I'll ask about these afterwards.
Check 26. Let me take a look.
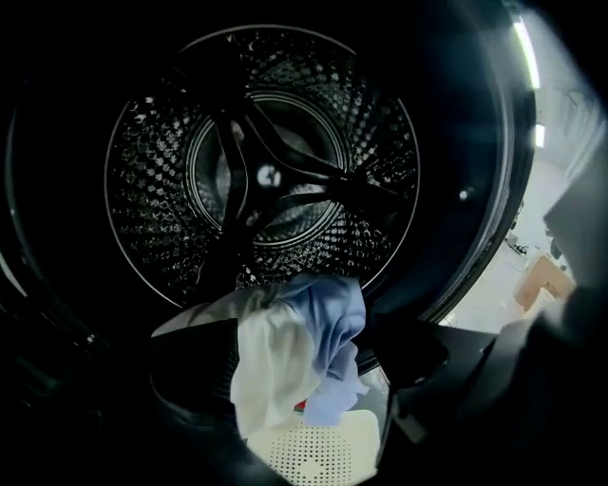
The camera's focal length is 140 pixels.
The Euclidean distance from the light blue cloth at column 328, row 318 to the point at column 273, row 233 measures 398 millimetres.
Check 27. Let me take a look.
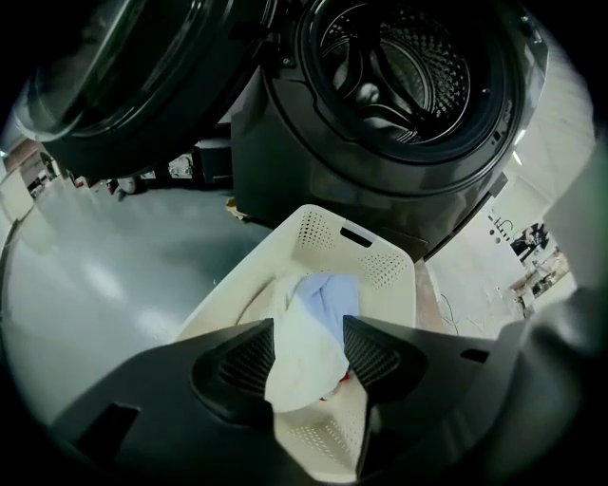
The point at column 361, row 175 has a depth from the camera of 257 millimetres.
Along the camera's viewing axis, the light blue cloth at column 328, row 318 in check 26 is 168 millimetres out.
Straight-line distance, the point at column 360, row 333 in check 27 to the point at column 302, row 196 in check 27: 297 millimetres.
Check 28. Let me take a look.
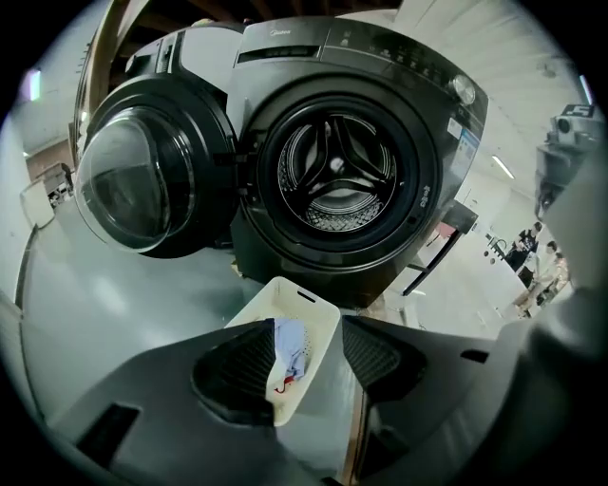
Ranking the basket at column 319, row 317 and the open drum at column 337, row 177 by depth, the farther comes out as the open drum.
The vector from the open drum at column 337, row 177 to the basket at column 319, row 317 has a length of 650 millimetres.
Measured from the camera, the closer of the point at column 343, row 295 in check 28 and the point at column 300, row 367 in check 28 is the point at column 300, row 367 in check 28.
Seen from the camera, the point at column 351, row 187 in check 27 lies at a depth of 273 millimetres.
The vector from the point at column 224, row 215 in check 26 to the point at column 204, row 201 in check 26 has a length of 79 millimetres.
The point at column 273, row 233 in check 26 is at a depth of 512 millimetres.
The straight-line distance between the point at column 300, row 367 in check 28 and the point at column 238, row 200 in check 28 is 517 millimetres.
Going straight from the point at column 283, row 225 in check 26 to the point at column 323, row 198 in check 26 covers 169 millimetres.
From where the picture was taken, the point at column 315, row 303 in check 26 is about 183 millimetres away.
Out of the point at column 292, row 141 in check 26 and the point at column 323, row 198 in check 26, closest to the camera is the point at column 292, row 141 in check 26.
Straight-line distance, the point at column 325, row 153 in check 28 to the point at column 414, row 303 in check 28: 1339 millimetres.
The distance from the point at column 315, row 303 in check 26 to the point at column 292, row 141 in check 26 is 411 millimetres.
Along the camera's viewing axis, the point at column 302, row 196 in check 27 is 317 millimetres out.
